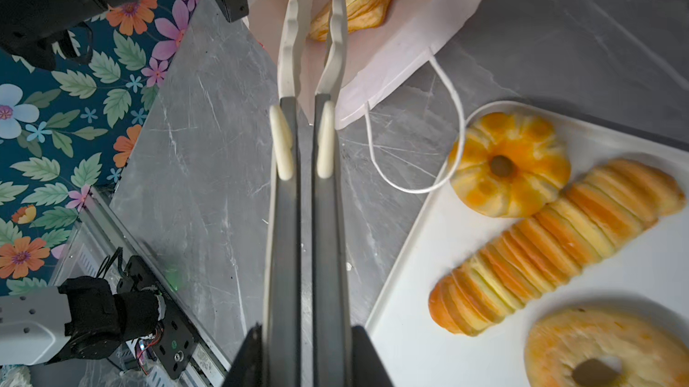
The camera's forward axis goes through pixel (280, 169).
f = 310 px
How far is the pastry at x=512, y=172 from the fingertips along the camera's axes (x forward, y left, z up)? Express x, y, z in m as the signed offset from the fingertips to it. (0.164, -0.174, 0.046)
